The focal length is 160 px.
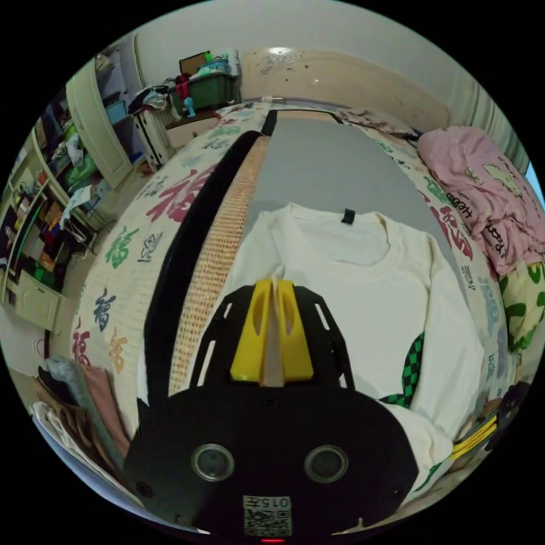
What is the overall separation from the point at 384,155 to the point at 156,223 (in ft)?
3.03

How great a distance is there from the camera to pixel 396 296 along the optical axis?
223 mm

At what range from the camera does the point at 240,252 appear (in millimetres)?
256

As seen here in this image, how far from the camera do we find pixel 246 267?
24.6cm

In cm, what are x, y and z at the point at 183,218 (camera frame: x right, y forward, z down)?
(-19.9, 30.2, -13.1)

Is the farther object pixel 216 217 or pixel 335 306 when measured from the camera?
pixel 216 217

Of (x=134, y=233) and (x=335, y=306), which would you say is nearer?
(x=335, y=306)

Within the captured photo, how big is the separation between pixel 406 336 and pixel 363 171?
0.49 meters

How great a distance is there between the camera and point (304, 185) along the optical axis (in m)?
0.35

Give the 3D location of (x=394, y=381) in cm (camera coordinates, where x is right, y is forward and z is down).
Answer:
(18.4, 16.9, 15.6)

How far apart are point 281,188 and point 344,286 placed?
0.27 m

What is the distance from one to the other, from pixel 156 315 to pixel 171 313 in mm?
28

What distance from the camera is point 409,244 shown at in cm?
26.3

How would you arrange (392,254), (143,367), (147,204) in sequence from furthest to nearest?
(147,204), (392,254), (143,367)

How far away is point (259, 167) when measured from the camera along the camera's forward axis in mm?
399

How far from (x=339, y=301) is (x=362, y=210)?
23.2 centimetres

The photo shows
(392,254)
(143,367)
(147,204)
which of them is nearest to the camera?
(143,367)

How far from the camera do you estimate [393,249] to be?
25.9cm

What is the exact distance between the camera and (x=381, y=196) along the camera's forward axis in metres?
0.34

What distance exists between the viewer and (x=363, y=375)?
0.584ft

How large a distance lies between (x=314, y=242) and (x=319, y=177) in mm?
241

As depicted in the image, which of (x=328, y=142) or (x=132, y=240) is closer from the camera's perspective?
(x=132, y=240)

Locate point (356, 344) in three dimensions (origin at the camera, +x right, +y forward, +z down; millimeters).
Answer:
(117, 198, 93)
